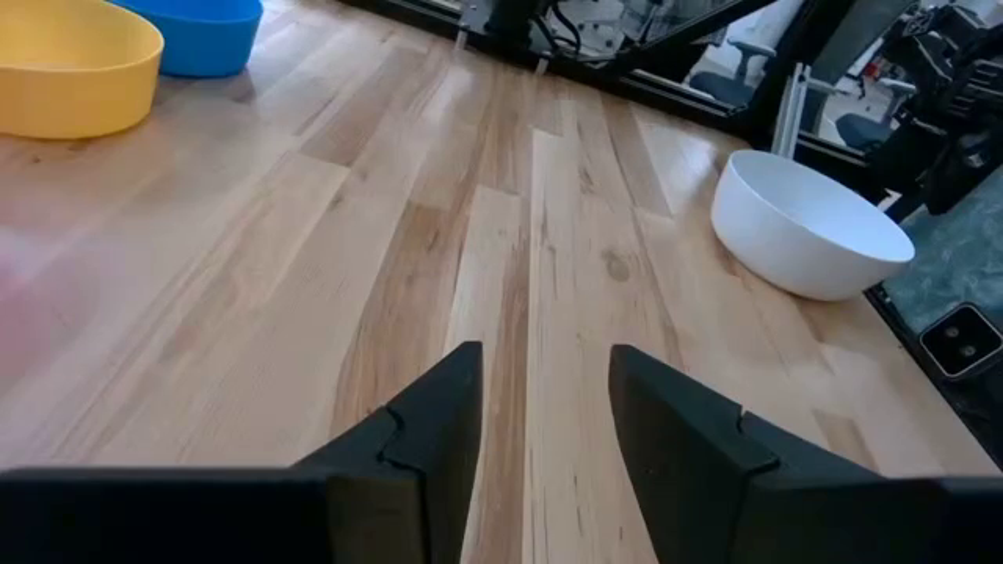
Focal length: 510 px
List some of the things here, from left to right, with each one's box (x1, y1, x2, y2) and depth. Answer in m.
1. yellow bowl: [0, 0, 163, 139]; 0.331 m
2. blue bowl: [111, 0, 263, 77]; 0.357 m
3. office chair: [690, 38, 776, 107]; 0.744 m
4. white bowl: [712, 150, 915, 301]; 0.367 m

